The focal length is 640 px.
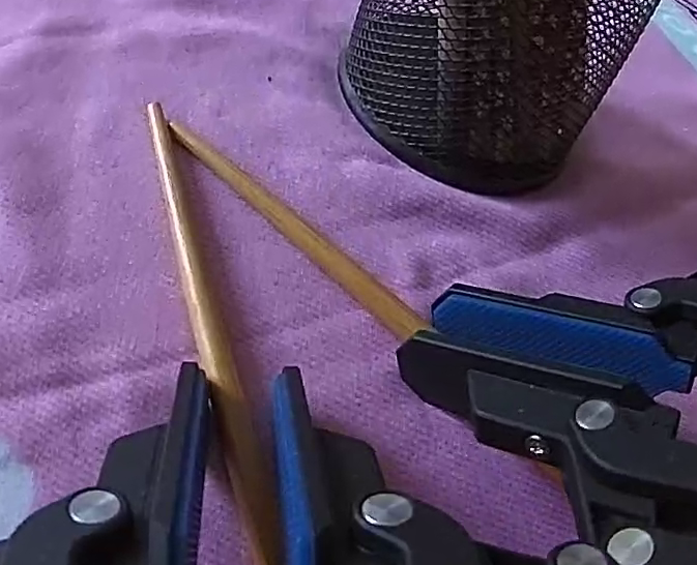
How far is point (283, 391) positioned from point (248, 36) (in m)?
0.125

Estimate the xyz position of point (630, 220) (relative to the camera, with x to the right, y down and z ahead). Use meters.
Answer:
(0.090, -0.018, 0.188)

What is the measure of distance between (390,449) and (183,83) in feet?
0.377

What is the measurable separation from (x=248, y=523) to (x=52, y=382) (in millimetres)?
48

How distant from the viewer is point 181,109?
165mm

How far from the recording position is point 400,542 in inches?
3.00

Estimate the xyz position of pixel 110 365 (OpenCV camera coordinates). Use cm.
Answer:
(-4.8, 1.8, 12.2)

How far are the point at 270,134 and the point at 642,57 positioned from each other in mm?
187

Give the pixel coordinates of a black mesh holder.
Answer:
(517, 3)

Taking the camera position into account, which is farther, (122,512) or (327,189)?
(327,189)

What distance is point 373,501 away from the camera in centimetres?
8.3

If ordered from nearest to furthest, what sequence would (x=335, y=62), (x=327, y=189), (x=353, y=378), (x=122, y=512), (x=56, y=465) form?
(x=122, y=512), (x=56, y=465), (x=353, y=378), (x=327, y=189), (x=335, y=62)

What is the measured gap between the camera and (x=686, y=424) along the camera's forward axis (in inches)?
6.00

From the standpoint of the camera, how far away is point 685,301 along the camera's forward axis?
0.119 meters

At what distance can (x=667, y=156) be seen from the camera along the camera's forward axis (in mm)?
215

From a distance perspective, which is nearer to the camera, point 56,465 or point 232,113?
point 56,465

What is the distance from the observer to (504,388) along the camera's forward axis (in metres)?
0.118

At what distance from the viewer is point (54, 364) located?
11.9 centimetres
